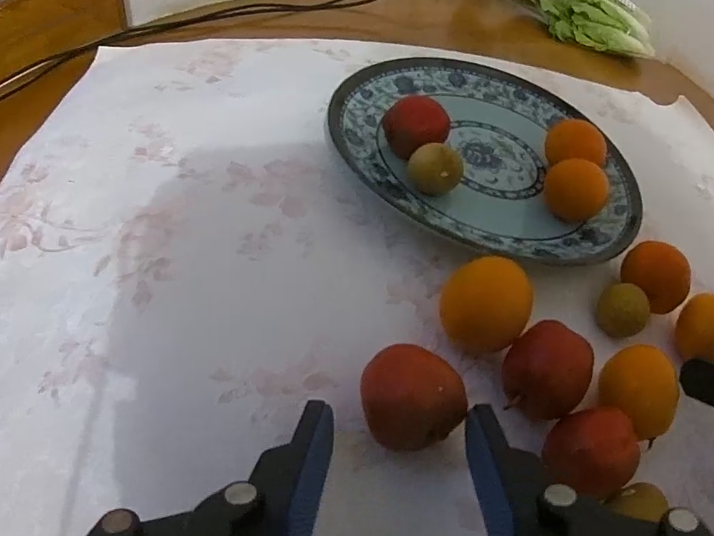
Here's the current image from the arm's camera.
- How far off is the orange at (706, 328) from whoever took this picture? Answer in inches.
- It's roughly 6.0 in from the lens.
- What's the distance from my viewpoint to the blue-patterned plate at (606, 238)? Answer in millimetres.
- 185 mm from the camera.
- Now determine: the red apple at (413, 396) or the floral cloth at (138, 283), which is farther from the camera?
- The more distant is the floral cloth.
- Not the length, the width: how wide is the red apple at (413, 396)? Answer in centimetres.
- Best guess: 3.0 cm.
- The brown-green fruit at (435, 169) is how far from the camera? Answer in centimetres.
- The depth is 17.4 cm.
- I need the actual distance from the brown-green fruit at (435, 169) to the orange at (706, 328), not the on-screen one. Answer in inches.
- About 5.6 in apart.
